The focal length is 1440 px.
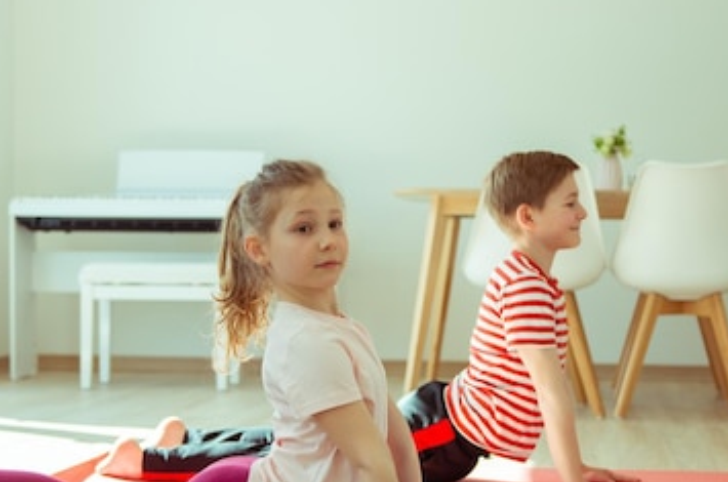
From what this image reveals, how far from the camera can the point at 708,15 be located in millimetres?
5703

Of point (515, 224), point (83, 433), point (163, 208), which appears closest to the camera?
point (515, 224)

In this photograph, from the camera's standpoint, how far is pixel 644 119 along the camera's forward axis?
572 centimetres

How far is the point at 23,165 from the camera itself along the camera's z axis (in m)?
6.08

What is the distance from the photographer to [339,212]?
2.00 metres

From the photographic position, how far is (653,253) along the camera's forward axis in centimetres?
439

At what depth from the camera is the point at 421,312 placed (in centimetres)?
481

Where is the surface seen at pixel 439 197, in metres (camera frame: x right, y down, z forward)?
(0.25, -0.14, 4.83)

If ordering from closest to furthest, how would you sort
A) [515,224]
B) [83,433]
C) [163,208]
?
[515,224]
[83,433]
[163,208]

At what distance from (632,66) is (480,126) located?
640 mm

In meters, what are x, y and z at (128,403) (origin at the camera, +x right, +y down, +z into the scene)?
(-0.77, 0.53, 4.69)

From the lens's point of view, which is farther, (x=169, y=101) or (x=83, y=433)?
(x=169, y=101)

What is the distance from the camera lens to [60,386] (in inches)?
207

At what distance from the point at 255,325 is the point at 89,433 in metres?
1.91

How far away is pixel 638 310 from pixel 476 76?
5.05 feet

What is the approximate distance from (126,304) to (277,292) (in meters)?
4.13

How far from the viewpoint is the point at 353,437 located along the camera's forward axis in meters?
1.90

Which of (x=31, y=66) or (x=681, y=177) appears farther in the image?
(x=31, y=66)

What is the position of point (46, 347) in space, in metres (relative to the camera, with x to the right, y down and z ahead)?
(-1.34, 0.45, 6.08)

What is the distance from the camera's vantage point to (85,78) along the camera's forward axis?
606 cm

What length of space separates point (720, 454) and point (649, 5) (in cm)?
261

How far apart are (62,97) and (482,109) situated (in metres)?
1.76
